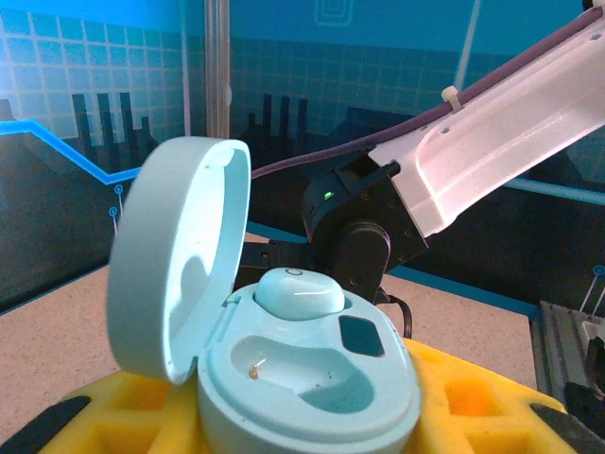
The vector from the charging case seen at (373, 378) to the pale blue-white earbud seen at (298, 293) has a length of 2.6cm.
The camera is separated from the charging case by 6.1cm.
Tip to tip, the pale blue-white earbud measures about 2.0cm.
